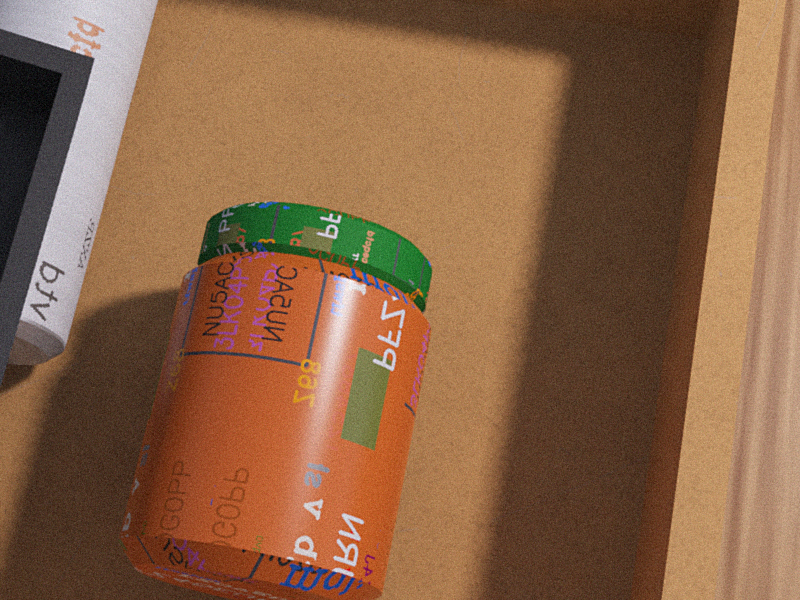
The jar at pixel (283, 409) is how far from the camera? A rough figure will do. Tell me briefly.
Roughly 39 cm.
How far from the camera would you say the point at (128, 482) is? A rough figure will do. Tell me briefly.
Estimated at 46 cm.
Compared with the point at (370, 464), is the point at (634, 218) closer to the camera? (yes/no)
No.
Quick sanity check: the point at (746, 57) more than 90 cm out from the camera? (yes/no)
No.
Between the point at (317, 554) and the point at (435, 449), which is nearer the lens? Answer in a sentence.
The closer one is the point at (317, 554).
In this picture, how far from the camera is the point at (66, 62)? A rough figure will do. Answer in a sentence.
That's 41 cm.
